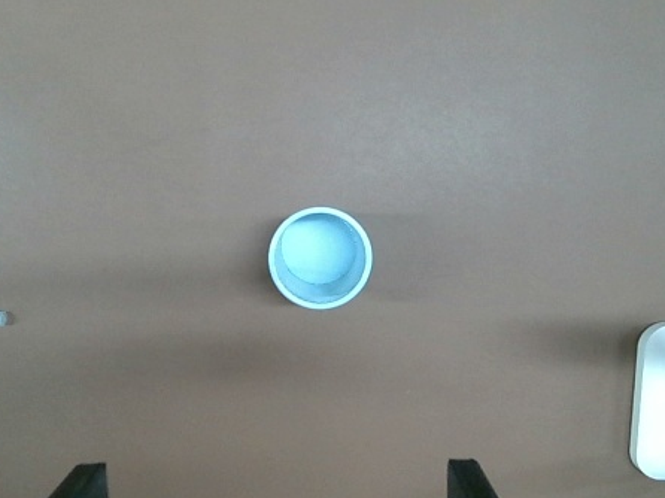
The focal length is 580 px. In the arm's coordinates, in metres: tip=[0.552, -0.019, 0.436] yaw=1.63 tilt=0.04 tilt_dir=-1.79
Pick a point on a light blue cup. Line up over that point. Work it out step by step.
Light blue cup: pixel (321, 252)
Where the gripper would land: (318, 277)
Gap right in the image ≈ 0.004 m
Gap up in the image ≈ 0.026 m
Image right, in the arm's axes = (cos(yaw), sin(yaw)) = (cos(1.63), sin(1.63)) = (-0.059, 0.998)
Image up, in the arm's axes = (-sin(yaw), cos(yaw)) = (-0.998, -0.059)
Move = gap right · image right + gap up · image up = 0.004 · (-0.059, 0.998) + 0.026 · (-0.998, -0.059) = (-0.026, 0.002) m
Target = tip + move = (0.552, -0.019) + (-0.026, 0.002) = (0.526, -0.017) m
Distance to move = √((-0.026)² + 0.002²) = 0.026 m
Already lined up (within 0.02 m)? 0.026 ≥ 0.02, so no
